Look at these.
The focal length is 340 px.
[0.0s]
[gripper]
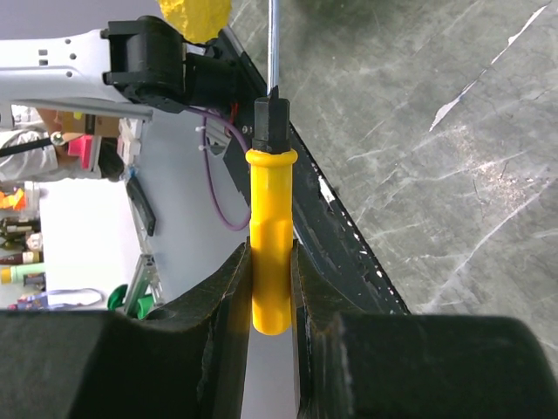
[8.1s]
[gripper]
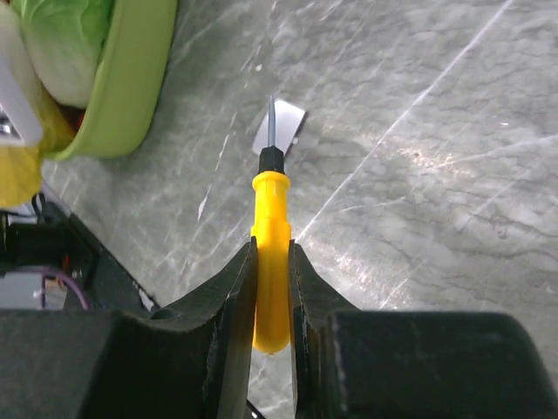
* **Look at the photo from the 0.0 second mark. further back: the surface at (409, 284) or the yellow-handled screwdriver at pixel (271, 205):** the surface at (409, 284)
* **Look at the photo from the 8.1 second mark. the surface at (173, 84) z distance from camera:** 38 cm
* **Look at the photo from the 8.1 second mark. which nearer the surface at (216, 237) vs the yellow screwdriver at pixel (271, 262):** the yellow screwdriver at pixel (271, 262)
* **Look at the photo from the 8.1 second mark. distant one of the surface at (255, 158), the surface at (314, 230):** the surface at (255, 158)
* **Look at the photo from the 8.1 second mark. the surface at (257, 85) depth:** 30 cm
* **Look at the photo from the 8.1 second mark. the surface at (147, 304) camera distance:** 37 cm
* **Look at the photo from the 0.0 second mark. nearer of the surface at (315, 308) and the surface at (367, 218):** the surface at (315, 308)
